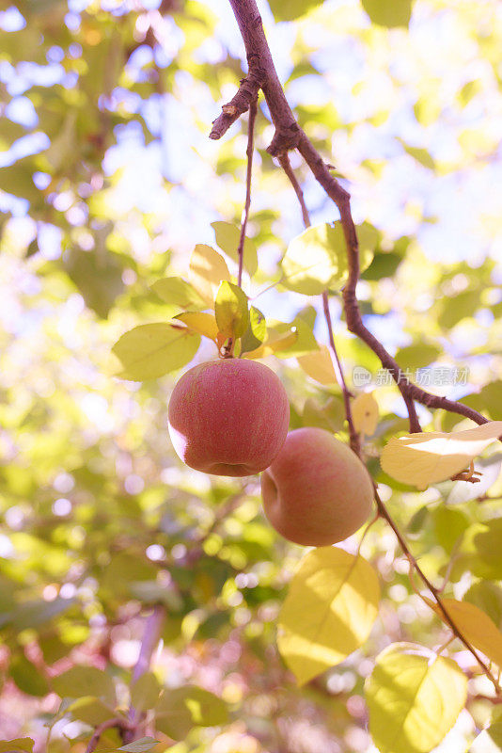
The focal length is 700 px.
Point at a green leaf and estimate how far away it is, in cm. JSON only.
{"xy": [326, 611], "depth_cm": 47.8}
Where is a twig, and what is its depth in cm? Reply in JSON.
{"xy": [326, 312], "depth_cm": 50.6}
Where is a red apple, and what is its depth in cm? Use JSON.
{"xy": [228, 417], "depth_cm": 40.0}
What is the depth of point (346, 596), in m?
0.48
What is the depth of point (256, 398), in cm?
40.6
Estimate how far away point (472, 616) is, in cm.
45.0
